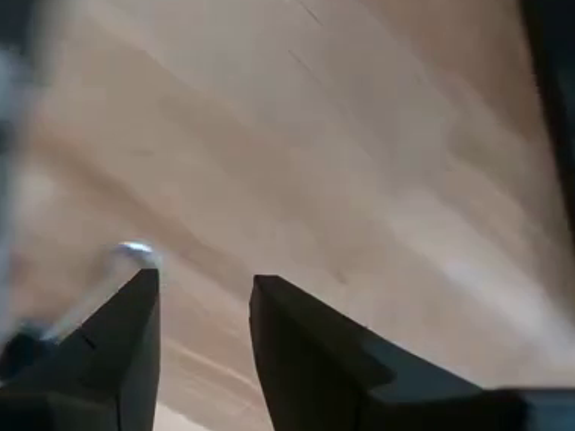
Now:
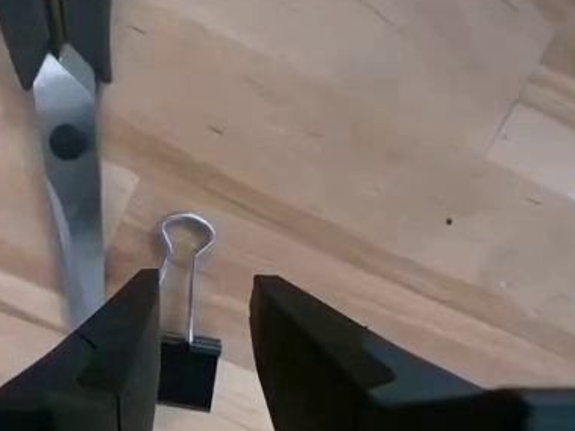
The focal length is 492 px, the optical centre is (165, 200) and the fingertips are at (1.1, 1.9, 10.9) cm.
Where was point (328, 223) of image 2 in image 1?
[236, 263]
